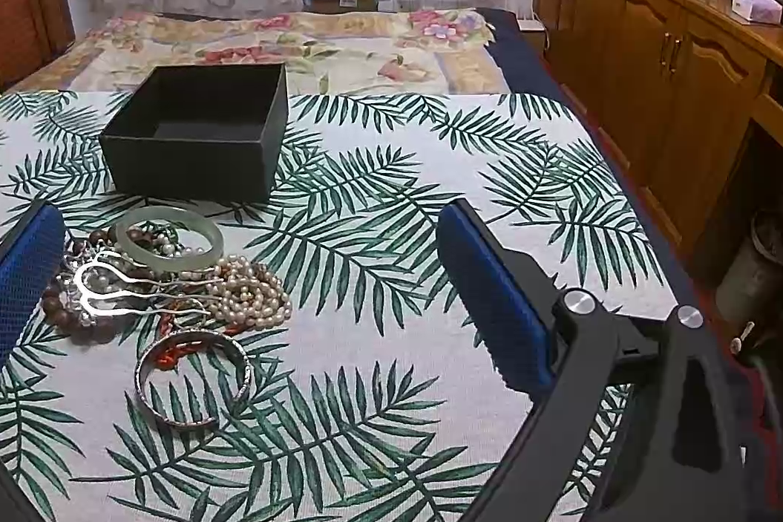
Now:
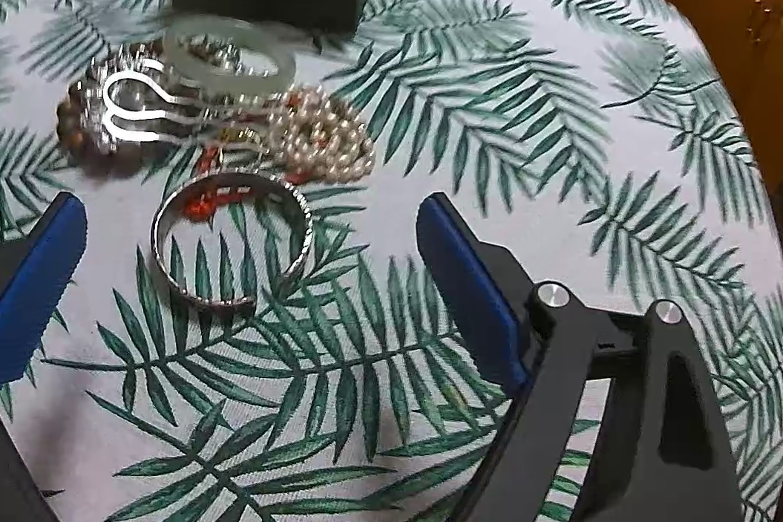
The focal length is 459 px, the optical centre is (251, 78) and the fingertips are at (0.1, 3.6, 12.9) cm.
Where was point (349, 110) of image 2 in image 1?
[268, 272]
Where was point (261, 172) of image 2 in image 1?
[207, 329]
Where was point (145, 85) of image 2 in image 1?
[107, 270]
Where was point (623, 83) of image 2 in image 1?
[503, 197]
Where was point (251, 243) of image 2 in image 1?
[207, 379]
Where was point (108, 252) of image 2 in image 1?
[103, 397]
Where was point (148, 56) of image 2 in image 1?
[106, 245]
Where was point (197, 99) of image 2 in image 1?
[149, 277]
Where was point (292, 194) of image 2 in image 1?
[232, 342]
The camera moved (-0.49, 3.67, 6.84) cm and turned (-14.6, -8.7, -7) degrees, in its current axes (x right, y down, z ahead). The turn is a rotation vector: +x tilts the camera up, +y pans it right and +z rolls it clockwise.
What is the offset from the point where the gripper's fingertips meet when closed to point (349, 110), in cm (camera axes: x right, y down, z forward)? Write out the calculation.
Same point in image 1: (268, 272)
Lens distortion: too large to triangulate
Depth ~ 20.7 cm
Right of the camera = (x - centre x) * depth / focal length = (349 - 251) * 20.7 / 459 = 4.4 cm
Down from the camera = (y - centre y) * depth / focal length = (110 - 78) * 20.7 / 459 = 1.4 cm
Offset = (right, down, depth) - fingertips = (4.4, 1.4, 20.7) - (0.1, 3.6, 12.9) = (4.3, -2.2, 7.8) cm
Between the fingers? no
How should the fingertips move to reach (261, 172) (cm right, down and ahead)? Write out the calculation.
Same point in image 1: (207, 329)
Lens distortion: too large to triangulate
Depth ~ 18.6 cm
Right of the camera = (x - centre x) * depth / focal length = (261 - 251) * 18.6 / 459 = 0.4 cm
Down from the camera = (y - centre y) * depth / focal length = (172 - 78) * 18.6 / 459 = 3.8 cm
Offset = (right, down, depth) - fingertips = (0.4, 3.8, 18.6) - (0.1, 3.6, 12.9) = (0.3, 0.2, 5.7) cm
Between the fingers? no
